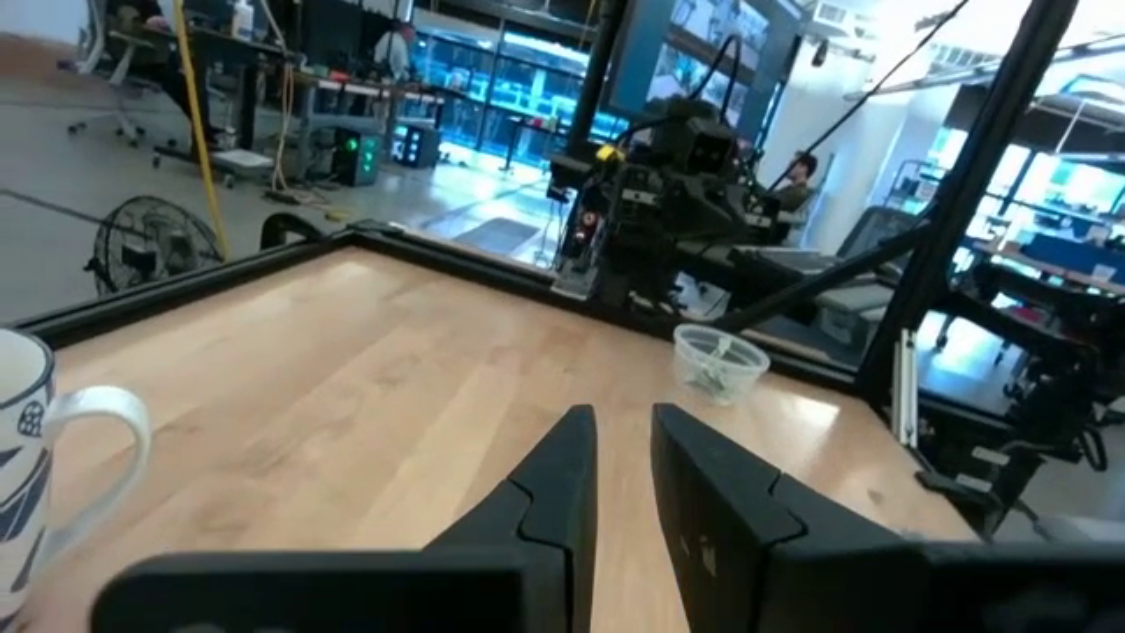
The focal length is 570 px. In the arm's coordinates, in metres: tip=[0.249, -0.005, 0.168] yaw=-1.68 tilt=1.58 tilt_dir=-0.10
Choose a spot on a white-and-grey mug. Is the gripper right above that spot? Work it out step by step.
White-and-grey mug: pixel (37, 458)
Where the gripper would land: below the picture
Gap right in the picture ≈ -0.175 m
Gap up in the picture ≈ 0.075 m
Picture right, in the arm's axes = (cos(yaw), sin(yaw)) = (cos(-1.68), sin(-1.68)) = (-0.109, -0.994)
Picture up, in the arm's axes = (-sin(yaw), cos(yaw)) = (0.994, -0.109)
Move = gap right × picture right + gap up × picture up = -0.175 × (-0.109, -0.994) + 0.075 × (0.994, -0.109) = (0.094, 0.166) m
Target = tip + move = (0.249, -0.005) + (0.094, 0.166) = (0.343, 0.161) m
Distance to move = √(0.094² + 0.166²) = 0.191 m
Lined up (within 0.02 m)? 0.191 ≥ 0.02, so no
